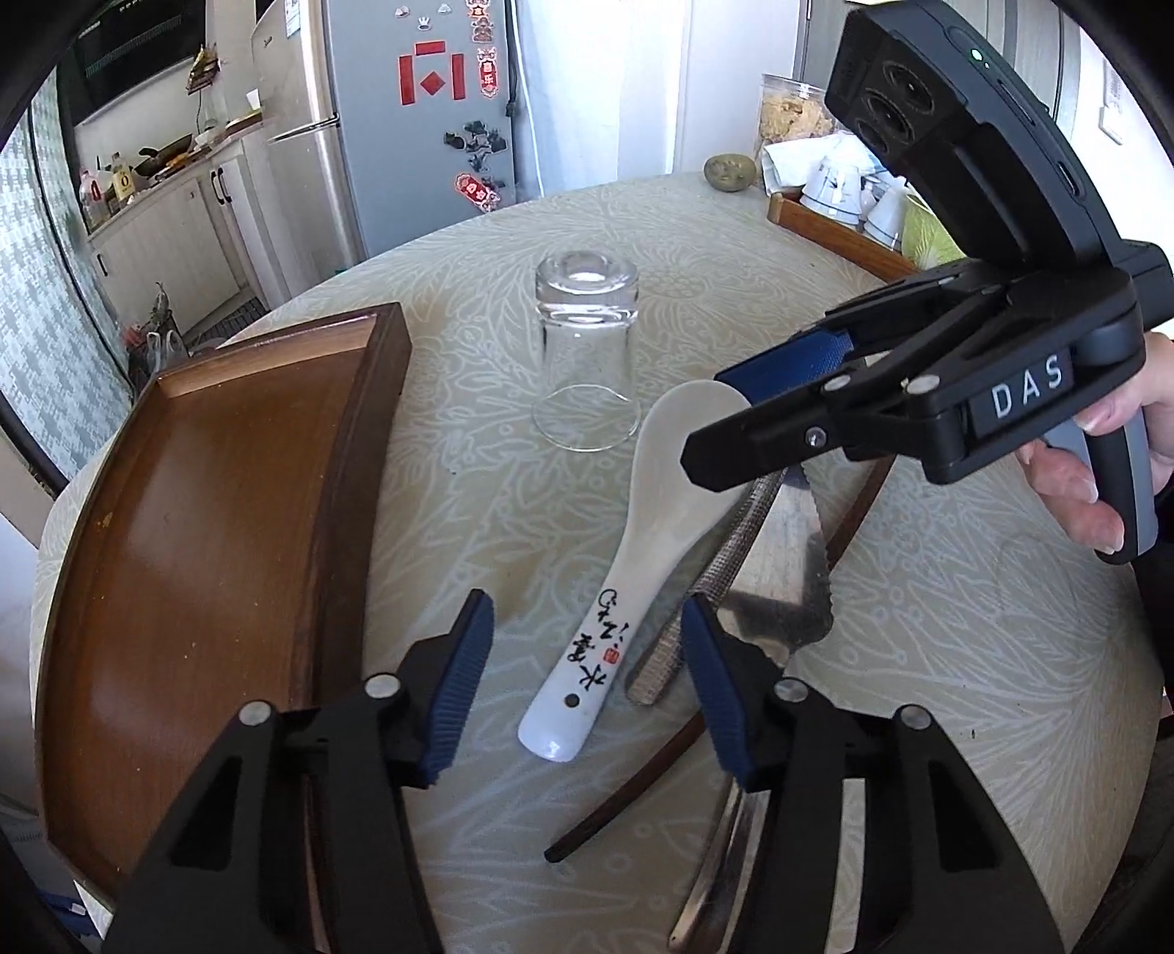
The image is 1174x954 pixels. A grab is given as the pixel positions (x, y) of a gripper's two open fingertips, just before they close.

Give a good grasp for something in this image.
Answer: [[487, 355], [675, 327]]

